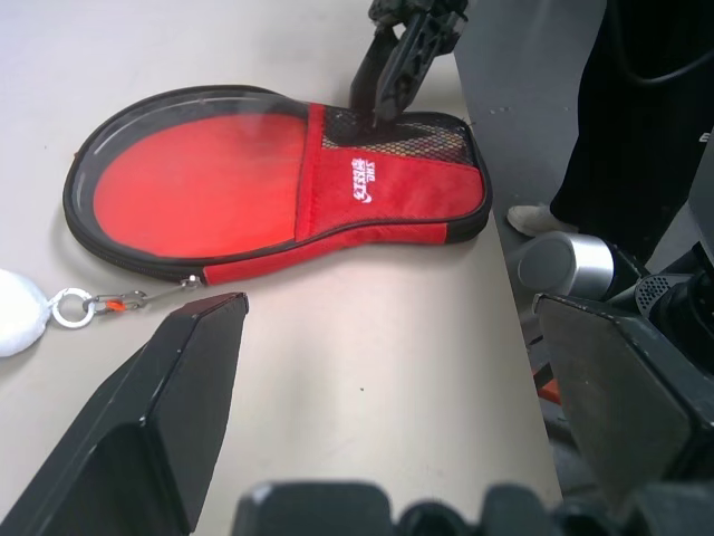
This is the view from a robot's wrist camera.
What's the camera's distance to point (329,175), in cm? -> 28 centimeters.
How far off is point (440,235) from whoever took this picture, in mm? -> 259 millimeters.
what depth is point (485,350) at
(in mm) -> 232 millimeters.
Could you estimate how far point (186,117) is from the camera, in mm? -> 318 millimeters.
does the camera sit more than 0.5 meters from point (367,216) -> Nope.
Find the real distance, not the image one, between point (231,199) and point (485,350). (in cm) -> 18 centimeters.
